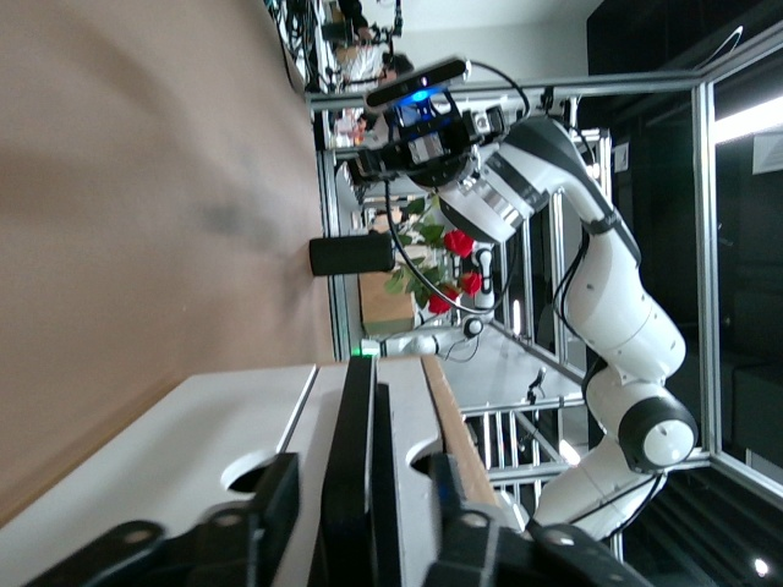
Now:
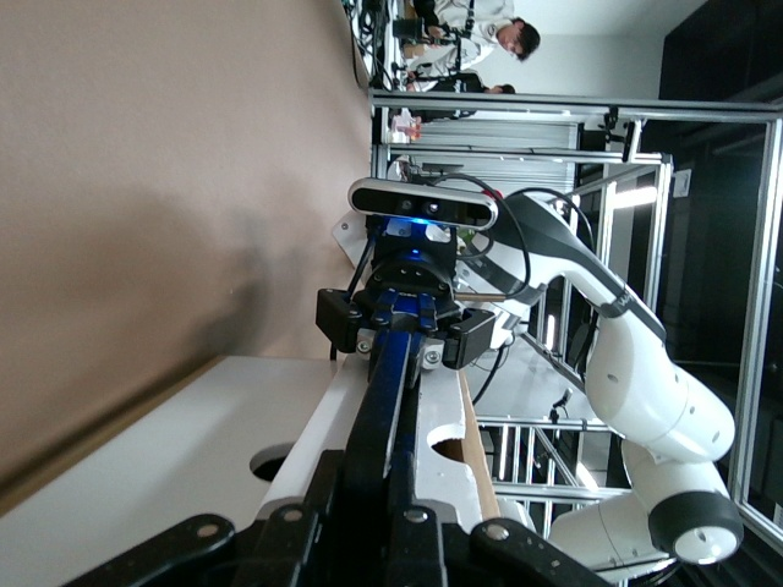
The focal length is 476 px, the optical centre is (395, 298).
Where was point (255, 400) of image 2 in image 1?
[221, 414]
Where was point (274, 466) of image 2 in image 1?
[252, 479]
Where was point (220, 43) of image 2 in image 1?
[137, 46]
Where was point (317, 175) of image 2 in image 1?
[262, 182]
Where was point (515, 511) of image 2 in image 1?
[505, 497]
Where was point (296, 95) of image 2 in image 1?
[229, 101]
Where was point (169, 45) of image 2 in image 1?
[77, 48]
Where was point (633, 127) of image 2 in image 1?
[569, 105]
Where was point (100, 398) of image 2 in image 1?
[45, 434]
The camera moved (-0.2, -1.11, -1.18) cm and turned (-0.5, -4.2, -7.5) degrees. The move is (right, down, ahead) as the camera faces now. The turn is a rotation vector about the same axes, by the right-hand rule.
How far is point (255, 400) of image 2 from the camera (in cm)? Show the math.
Match in image 1: (221, 414)
Lens distortion: small
With the camera's turn undone = (221, 414) rotated by (0.5, 4.2, 7.5) degrees = (247, 386)
Disparity in y = 386 − 400 = -14 px
Pixels from centre = 386 − 298 = 88 px
Depth = (focal length × move down − pixels from centre × move ahead) ÷ disparity = (476 × (-1.11) − 88 × (-1.18)) ÷ (-14) = (-528.36 − (-103.84)) ÷ (-14) = -424.52 ÷ (-14) = 30.3 cm
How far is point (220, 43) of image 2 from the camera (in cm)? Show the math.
Match in image 1: (137, 46)
Lens distortion: small
With the camera's turn undone = (137, 46) rotated by (0.5, 4.2, 7.5) degrees = (213, 21)
Disparity in y = 21 − 43 = -22 px
Pixels from centre = 21 − 298 = -277 px
Depth = (focal length × move down − pixels from centre × move ahead) ÷ disparity = (476 × (-1.11) − (-277) × (-1.18)) ÷ (-22) = (-528.36 − 326.86) ÷ (-22) = -855.22 ÷ (-22) = 38.9 cm
